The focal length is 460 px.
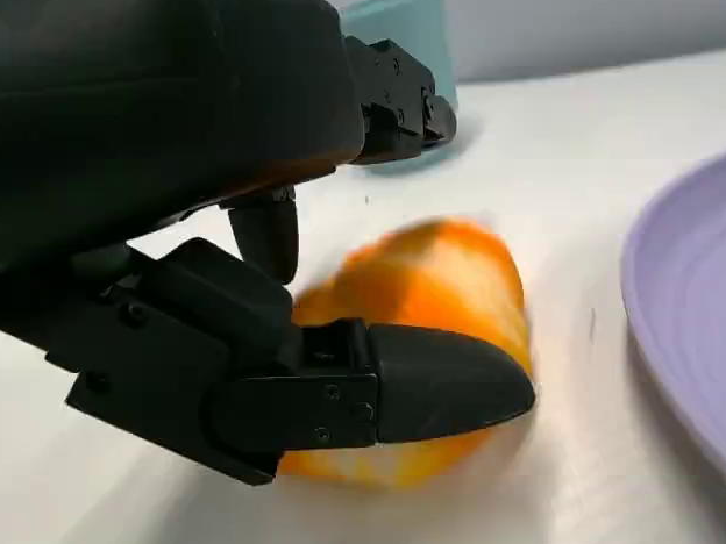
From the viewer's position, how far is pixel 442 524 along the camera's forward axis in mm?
107

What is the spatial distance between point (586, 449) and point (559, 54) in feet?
1.177

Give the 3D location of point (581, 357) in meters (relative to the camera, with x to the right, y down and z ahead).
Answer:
(0.066, 0.026, 0.136)

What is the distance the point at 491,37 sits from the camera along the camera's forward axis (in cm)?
38.7

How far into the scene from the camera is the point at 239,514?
127 mm

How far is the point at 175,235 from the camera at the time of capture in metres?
0.314

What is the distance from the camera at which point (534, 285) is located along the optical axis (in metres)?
0.169

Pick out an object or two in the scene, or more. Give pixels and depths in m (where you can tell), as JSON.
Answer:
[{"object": "plate", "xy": [691, 329], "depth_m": 0.121}, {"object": "bread", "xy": [431, 300]}]

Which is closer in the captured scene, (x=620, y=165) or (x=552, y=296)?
(x=552, y=296)

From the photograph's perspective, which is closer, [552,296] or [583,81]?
[552,296]

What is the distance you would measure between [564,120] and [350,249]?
0.553 feet

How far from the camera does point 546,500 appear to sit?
0.104 m

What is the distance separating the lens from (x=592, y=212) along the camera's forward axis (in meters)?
0.197

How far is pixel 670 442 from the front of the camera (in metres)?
0.106

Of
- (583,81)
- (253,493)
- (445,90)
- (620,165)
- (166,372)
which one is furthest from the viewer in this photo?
(583,81)

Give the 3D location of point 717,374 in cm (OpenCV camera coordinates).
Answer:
(8.7, 2.5, 11.0)

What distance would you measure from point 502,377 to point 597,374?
0.166 feet

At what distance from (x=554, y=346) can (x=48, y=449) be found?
0.186 m
